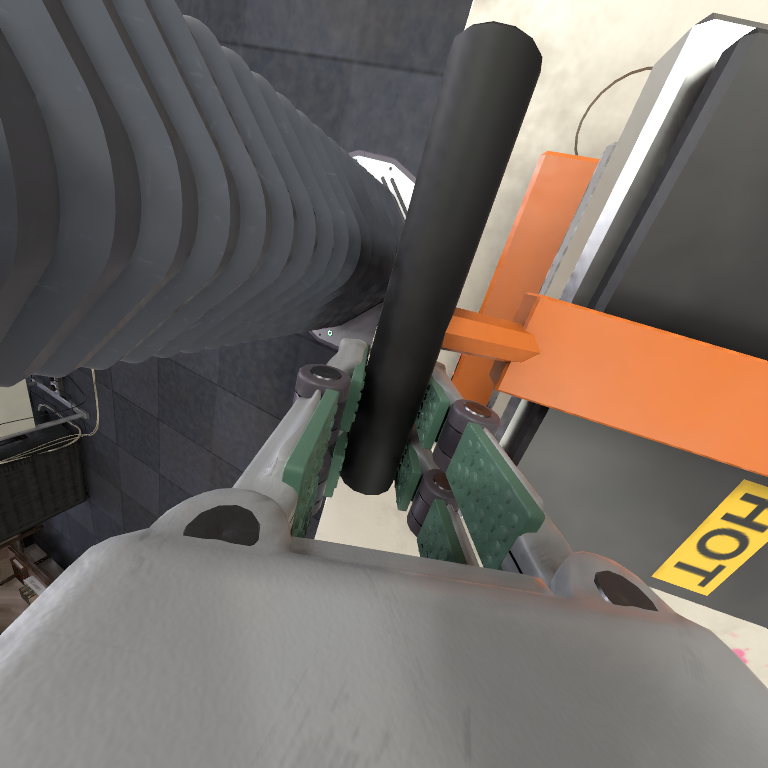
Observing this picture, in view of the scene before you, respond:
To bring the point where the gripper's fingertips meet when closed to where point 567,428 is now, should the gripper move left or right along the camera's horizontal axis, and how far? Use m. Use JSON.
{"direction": "right", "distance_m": 0.090}

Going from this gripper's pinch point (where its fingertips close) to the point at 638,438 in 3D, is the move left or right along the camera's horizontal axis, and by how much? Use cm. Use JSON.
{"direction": "right", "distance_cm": 12.0}

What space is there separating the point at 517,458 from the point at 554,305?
82 millimetres

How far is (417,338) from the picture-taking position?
92 millimetres

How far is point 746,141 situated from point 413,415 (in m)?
0.144

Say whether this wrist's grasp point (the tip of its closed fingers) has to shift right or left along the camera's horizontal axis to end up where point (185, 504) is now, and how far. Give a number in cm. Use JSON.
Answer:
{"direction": "left", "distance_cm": 2.4}

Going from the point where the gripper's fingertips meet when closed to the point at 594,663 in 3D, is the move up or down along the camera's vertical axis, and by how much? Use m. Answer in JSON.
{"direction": "down", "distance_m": 0.016}

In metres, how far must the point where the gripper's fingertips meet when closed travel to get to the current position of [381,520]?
0.383

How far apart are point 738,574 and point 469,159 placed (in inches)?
9.35

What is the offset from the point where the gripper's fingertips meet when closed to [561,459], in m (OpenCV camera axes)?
(0.091, 0.025, 0.019)

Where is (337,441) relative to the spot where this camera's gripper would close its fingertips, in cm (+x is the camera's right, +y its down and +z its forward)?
(-1.6, 0.8, -1.8)

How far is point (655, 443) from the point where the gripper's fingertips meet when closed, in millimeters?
129

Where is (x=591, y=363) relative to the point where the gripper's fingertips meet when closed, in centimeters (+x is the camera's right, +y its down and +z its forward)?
(8.0, -2.1, -1.7)

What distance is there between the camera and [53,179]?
17.4 cm

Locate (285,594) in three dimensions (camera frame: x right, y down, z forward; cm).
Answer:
(-1.0, 2.1, 2.9)

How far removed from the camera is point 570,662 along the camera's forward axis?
30 millimetres

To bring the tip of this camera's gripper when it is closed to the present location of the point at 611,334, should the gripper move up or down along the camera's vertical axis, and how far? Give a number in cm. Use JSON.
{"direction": "up", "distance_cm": 3.1}

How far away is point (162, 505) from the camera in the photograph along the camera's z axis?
2.333 metres

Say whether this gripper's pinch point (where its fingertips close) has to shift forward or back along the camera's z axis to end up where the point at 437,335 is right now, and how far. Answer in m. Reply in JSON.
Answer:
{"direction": "back", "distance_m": 0.034}

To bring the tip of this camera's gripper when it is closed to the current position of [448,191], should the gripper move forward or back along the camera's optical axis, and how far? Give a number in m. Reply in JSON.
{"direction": "back", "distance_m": 0.051}
